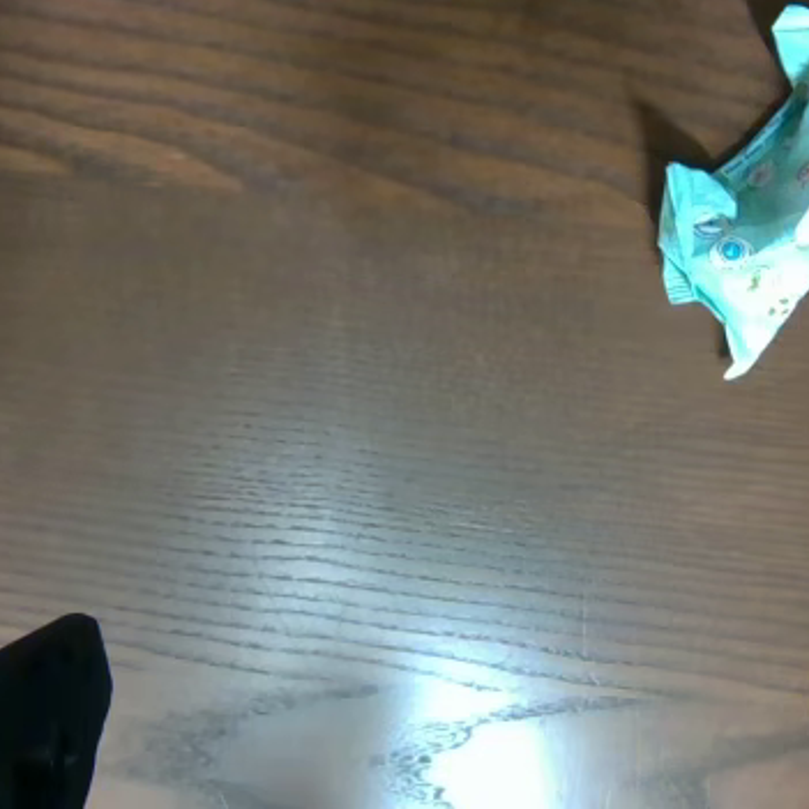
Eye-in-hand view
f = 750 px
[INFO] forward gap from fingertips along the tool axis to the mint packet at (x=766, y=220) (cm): 16.7
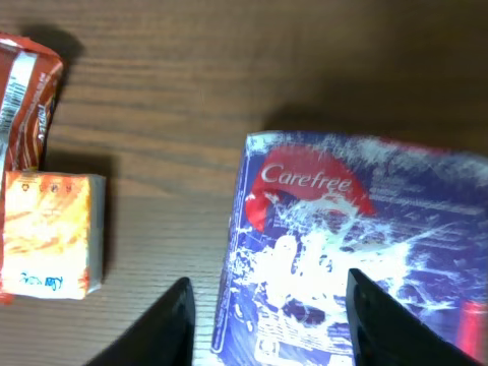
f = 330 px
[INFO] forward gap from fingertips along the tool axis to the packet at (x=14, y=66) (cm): 13.1
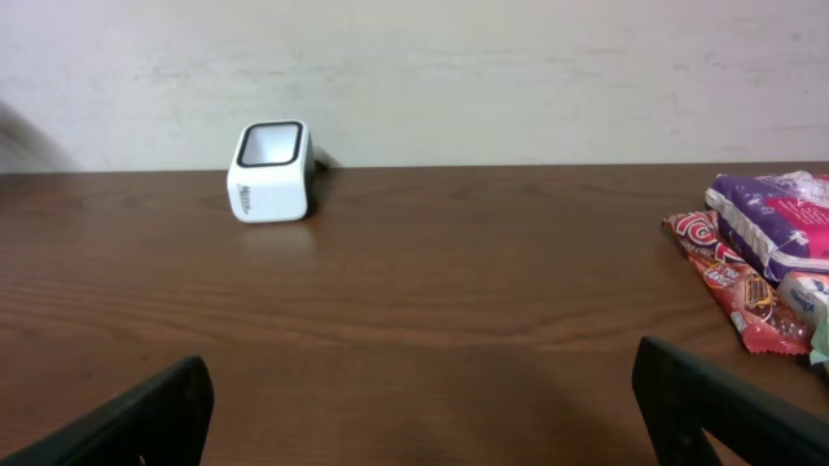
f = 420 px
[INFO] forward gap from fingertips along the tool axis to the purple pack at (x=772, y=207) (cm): 25.9
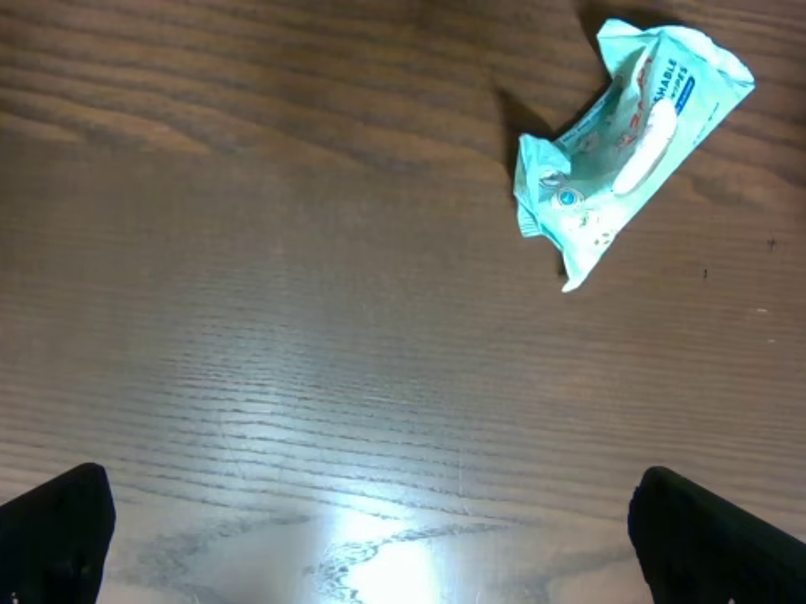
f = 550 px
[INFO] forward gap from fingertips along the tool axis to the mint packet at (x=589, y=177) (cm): 16.9
